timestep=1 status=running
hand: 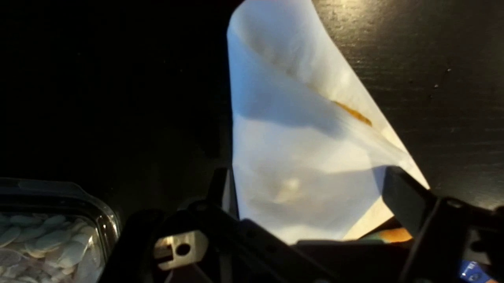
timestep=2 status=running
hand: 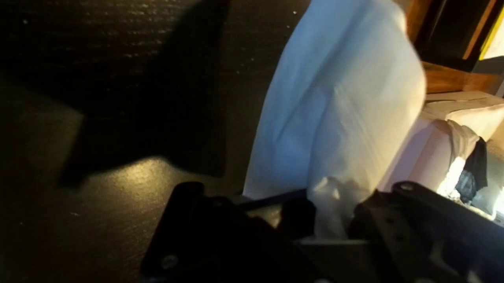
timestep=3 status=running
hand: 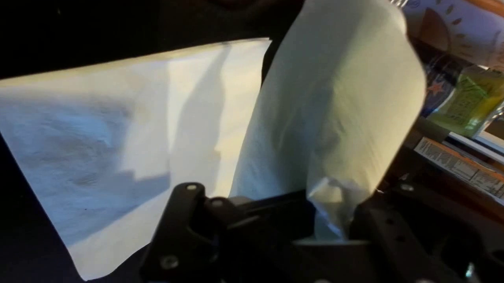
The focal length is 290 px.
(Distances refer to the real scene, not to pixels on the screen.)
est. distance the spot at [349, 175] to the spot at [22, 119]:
15.9 cm
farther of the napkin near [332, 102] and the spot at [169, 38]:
the spot at [169, 38]
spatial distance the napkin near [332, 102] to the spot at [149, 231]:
22.1 cm
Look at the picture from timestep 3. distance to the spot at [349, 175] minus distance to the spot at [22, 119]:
-3.5 cm
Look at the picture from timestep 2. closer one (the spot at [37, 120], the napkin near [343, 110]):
the napkin near [343, 110]
